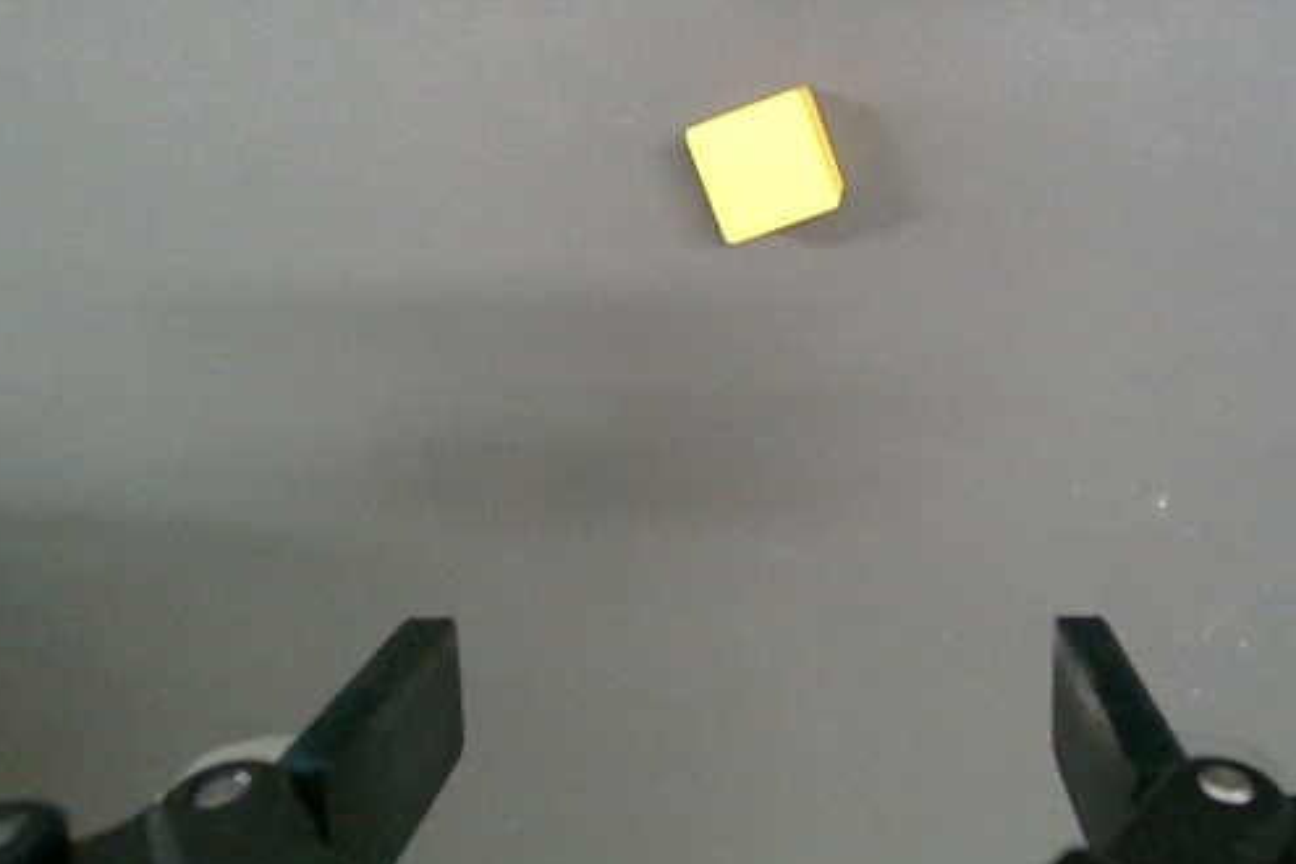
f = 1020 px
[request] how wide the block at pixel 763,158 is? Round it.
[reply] ~2 in.
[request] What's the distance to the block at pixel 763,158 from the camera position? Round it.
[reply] ~16 in.
